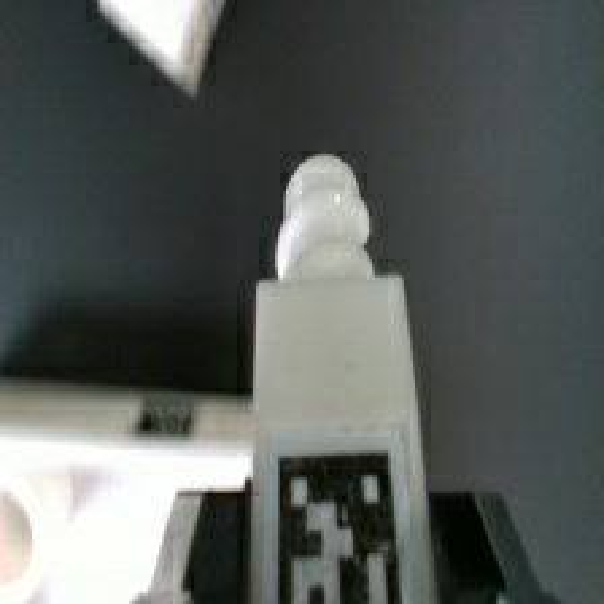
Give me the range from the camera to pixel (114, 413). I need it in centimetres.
Roughly 17.8 cm.
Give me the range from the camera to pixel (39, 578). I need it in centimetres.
Roughly 18.6 cm.
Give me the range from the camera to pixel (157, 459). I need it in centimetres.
Roughly 16.5 cm.
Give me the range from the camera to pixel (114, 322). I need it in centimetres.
Roughly 18.3 cm.
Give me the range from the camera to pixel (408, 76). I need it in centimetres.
Roughly 18.3 cm.
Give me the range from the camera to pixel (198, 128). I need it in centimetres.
Roughly 17.8 cm.
